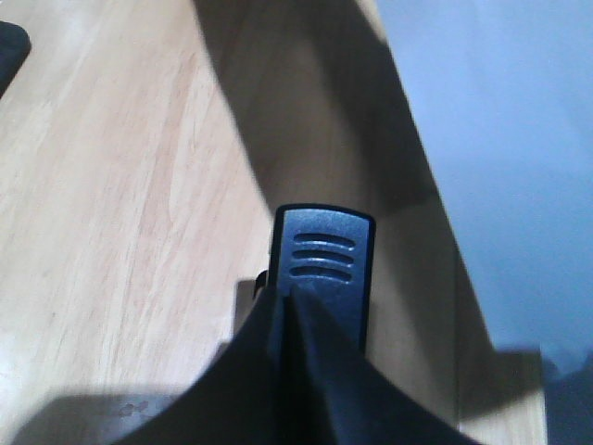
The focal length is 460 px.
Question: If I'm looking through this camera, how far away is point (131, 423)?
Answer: 0.185 m

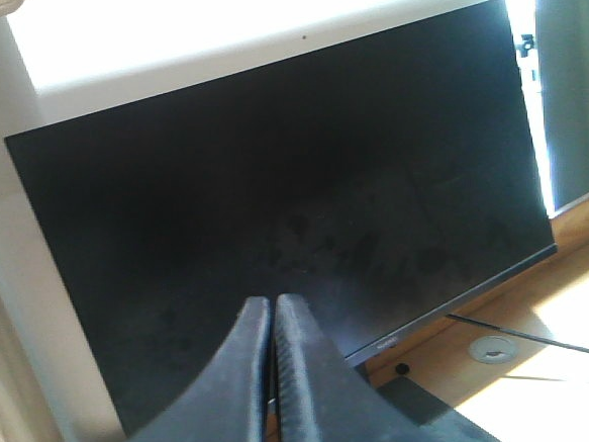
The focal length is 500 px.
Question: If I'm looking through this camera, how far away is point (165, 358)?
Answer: 0.465 m

